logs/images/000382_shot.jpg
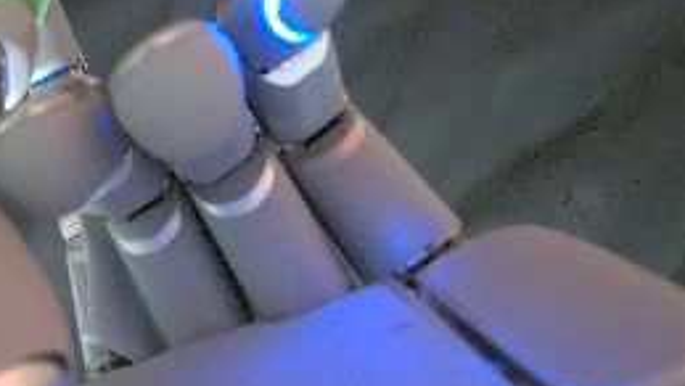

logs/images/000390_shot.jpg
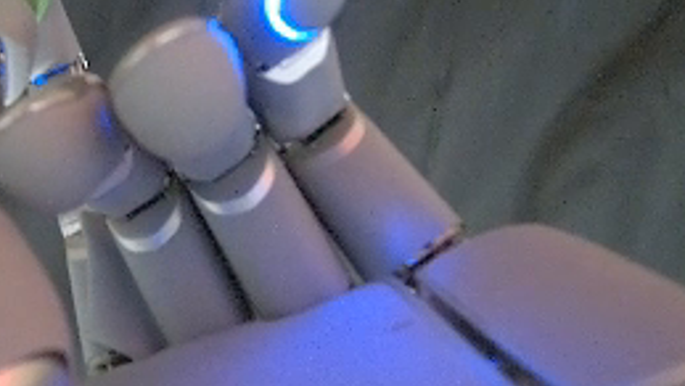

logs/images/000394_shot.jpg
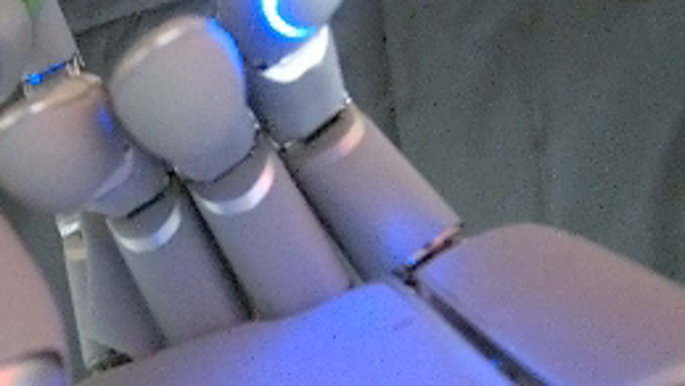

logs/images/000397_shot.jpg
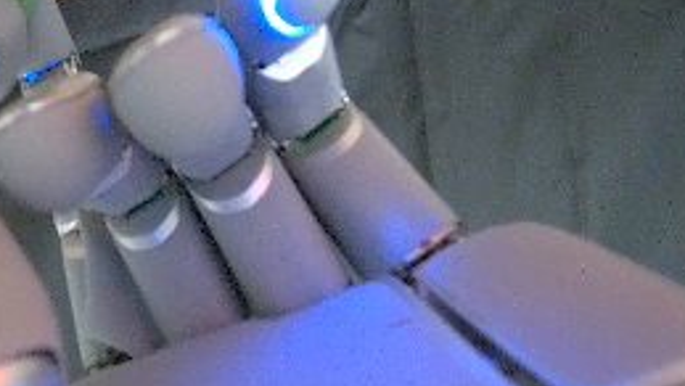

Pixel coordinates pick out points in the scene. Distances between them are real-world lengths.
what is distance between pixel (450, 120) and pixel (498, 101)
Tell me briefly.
Roughly 37 mm in a straight line.

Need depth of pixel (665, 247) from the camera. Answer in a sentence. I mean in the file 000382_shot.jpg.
The depth is 636 mm.

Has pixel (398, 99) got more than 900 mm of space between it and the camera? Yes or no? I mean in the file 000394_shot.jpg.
no

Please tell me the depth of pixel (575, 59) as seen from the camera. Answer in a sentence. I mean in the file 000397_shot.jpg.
It's 541 mm away.

